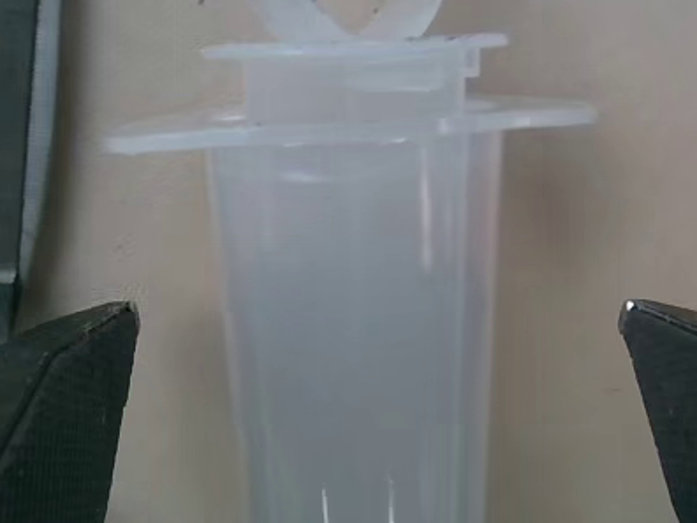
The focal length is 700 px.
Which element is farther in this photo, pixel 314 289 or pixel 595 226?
pixel 595 226

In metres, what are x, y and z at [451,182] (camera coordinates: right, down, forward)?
(0.013, -0.010, 0.090)

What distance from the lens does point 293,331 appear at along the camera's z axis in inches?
3.57

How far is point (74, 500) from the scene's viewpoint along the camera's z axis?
72 millimetres

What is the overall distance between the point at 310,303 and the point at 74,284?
0.159 feet

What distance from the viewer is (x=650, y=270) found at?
0.121 meters

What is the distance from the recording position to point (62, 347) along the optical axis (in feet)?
0.249

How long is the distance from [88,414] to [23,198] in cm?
4.0

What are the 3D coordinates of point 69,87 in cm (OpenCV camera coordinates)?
(-4.4, -2.7, 10.8)

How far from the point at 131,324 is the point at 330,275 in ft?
0.101

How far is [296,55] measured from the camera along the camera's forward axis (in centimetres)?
8.1

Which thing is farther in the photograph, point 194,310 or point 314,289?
point 194,310

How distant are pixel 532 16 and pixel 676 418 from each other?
0.206 ft

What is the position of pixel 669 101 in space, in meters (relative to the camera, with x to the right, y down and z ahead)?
(0.052, -0.026, 0.116)

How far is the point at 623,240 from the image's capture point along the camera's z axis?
4.69 inches

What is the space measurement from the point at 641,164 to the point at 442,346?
0.164 feet

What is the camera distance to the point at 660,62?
11.5 centimetres

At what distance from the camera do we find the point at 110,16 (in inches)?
4.22

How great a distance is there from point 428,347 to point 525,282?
2.9cm

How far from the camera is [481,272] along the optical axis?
10.4 cm
